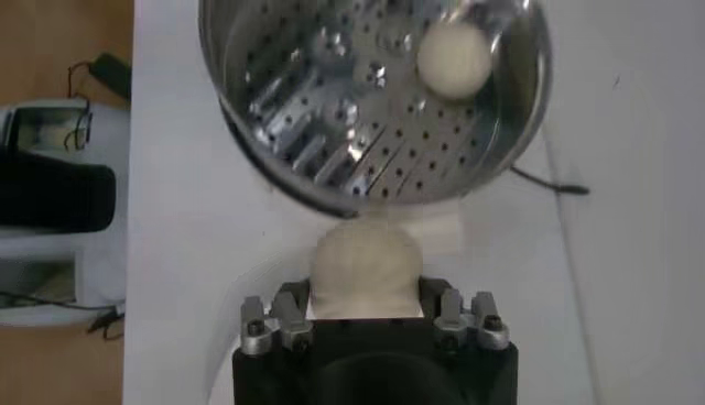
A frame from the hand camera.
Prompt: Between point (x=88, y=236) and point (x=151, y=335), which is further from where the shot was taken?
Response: point (x=88, y=236)

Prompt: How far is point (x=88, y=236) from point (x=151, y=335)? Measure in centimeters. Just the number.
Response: 62.0

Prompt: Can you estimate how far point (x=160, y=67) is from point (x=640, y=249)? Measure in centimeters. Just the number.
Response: 68.3

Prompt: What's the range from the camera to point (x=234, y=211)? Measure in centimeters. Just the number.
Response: 46.4

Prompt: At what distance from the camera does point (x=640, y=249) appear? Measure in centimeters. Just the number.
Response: 47.1

